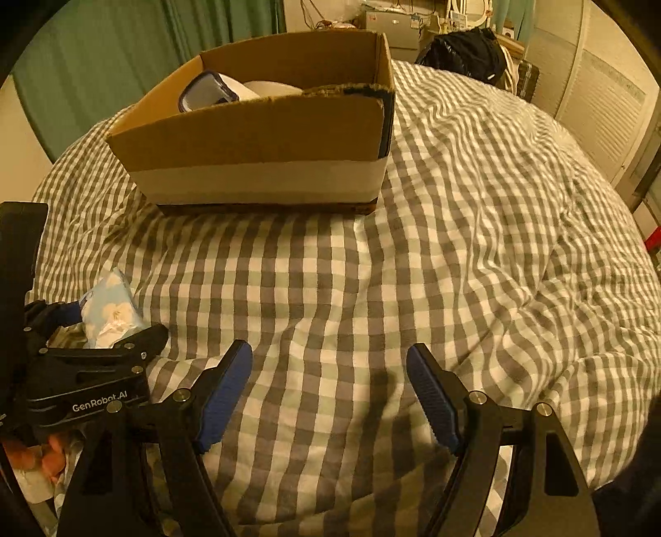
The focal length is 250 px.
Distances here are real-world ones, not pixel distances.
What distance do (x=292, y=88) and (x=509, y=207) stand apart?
9.15 inches

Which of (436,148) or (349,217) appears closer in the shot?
(349,217)

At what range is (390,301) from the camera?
150 millimetres

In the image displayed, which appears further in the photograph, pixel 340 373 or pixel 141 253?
pixel 141 253

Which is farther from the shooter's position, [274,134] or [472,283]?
[472,283]

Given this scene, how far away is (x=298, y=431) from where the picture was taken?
0.112 m

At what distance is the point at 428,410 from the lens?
86 millimetres

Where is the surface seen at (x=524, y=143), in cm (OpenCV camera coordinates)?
(25.2, -17.3, 22.4)

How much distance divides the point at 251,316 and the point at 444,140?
241mm

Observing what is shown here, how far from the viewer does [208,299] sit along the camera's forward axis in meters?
0.160

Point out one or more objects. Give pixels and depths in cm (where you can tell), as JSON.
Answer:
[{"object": "dark bag", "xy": [467, 54]}, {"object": "box", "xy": [264, 157], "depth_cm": 14.2}, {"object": "white roll", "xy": [269, 87], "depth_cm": 18.0}]

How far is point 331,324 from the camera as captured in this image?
15.6cm

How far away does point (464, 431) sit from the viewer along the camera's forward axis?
0.062 meters

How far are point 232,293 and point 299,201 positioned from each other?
0.081 m

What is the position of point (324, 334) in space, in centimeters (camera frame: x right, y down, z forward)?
(-0.4, 3.5, 15.3)

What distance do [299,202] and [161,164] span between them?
112 mm

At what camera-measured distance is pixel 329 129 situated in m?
0.122

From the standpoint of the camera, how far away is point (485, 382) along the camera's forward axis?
4.22 inches
